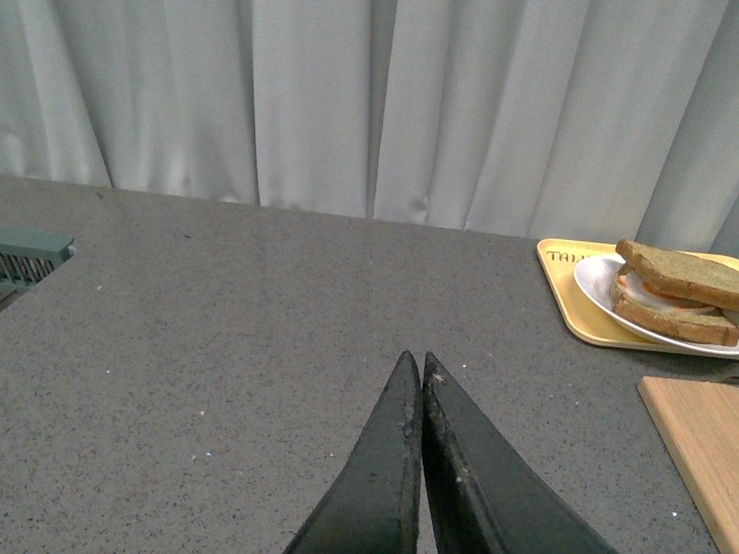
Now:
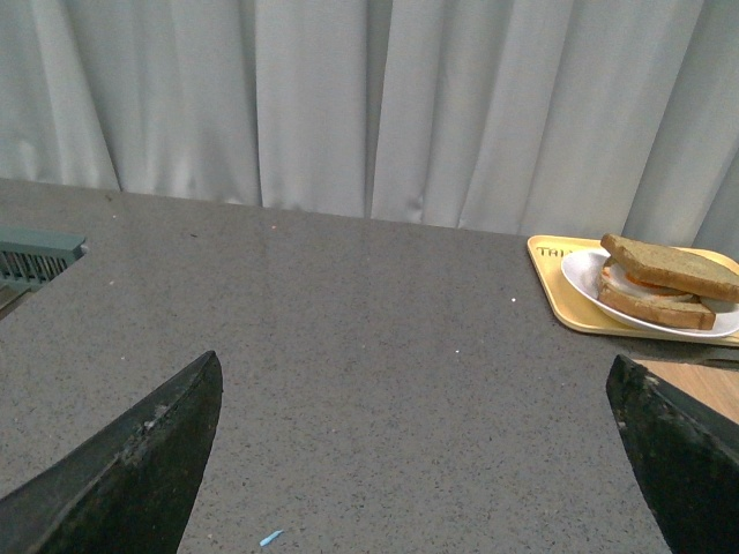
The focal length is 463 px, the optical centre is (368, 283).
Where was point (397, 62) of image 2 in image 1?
[403, 56]
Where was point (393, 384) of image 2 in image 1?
hidden
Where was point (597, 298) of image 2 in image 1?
[612, 309]
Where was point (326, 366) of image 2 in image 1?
[324, 382]
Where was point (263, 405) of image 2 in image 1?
[257, 426]
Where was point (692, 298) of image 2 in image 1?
[714, 311]
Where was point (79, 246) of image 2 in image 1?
[66, 247]
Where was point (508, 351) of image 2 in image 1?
[518, 366]
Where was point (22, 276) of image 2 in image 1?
[7, 277]
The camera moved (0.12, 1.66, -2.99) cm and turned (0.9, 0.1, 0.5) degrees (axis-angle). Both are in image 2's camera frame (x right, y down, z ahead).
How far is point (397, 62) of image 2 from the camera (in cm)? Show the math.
Same point in image 1: (403, 56)
Lens distortion: small
With the camera's turn undone = (403, 56) rotated by (-0.9, -0.1, -0.5) degrees = (400, 65)
Parallax in x = 400 − 397 = 3 px, too small to triangulate
Depth by eye ≈ 60.5 cm
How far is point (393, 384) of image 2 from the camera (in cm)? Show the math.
Same point in image 1: hidden, so can't triangulate
Depth by eye ≈ 44.1 cm
